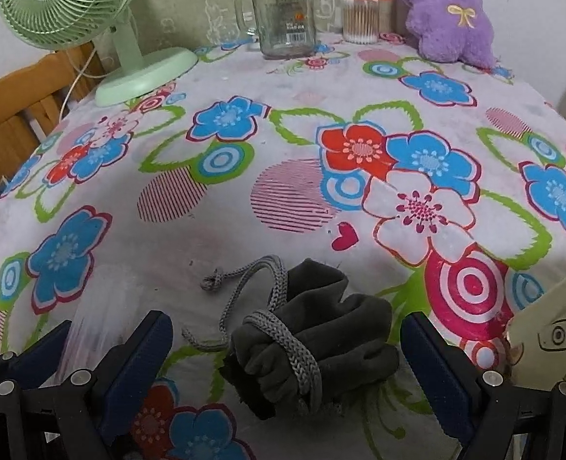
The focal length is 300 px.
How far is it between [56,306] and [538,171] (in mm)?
362

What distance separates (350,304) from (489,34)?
42.9cm

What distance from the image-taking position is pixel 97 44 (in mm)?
420

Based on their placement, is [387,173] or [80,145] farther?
[80,145]

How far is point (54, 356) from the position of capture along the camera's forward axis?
0.346 ft

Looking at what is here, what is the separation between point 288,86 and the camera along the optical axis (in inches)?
11.14

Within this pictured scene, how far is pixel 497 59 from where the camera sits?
13.00 inches

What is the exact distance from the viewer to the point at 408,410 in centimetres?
9.8

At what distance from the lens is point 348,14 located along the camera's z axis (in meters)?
0.343

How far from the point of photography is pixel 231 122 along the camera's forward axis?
24.8cm

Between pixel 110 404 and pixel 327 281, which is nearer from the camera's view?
pixel 110 404

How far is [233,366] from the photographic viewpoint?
0.294ft

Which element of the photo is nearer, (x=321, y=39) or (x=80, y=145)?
(x=80, y=145)

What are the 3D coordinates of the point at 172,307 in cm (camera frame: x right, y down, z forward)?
(-5.6, 3.9, 14.2)

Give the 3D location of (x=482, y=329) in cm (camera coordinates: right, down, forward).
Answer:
(9.3, 4.6, 11.2)

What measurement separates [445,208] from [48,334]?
0.227m

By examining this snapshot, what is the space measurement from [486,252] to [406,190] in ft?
0.204

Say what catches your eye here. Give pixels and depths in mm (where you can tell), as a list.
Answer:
- glass jar mug [283,10]
- cotton swab tub [361,18]: 338 mm
- purple plush toy [444,6]: 265 mm
- grey cord [288,347]
